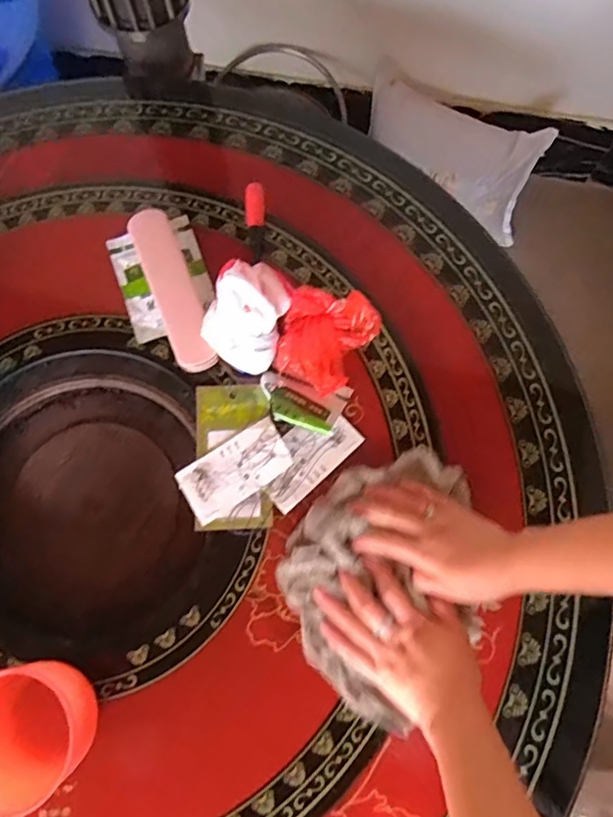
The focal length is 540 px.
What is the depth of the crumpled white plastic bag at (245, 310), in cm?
56.3
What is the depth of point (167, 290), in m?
0.600
